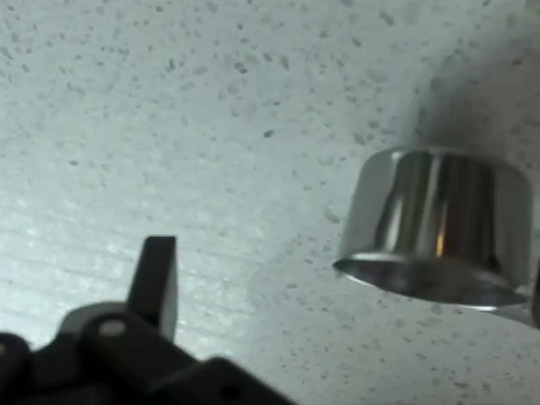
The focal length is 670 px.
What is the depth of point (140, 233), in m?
0.267
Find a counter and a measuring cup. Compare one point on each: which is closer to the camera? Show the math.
Counter: at (5, 25), depth: about 23.7 cm
Measuring cup: at (435, 224), depth: about 16.7 cm
Comparison: 16.7 < 23.7
Closer: measuring cup
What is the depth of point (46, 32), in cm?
23.3
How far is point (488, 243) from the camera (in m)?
0.166
